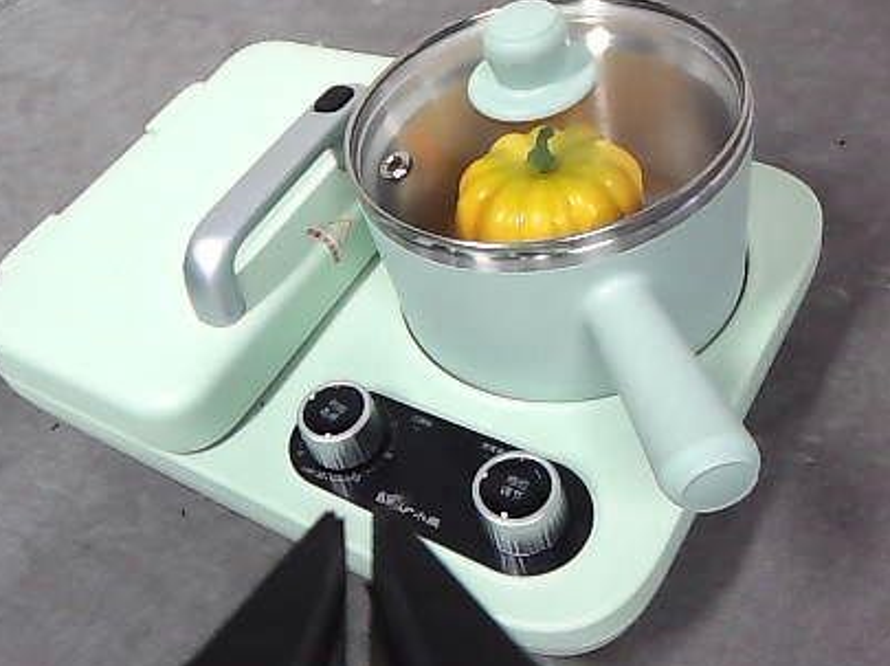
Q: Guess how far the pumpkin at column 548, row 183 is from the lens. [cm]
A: 42.0 cm
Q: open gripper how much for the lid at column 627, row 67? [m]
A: 0.099 m
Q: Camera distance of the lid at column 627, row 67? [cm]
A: 41.9 cm
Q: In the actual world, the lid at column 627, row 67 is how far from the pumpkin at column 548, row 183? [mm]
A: 59 mm
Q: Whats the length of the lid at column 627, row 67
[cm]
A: 15.5 cm
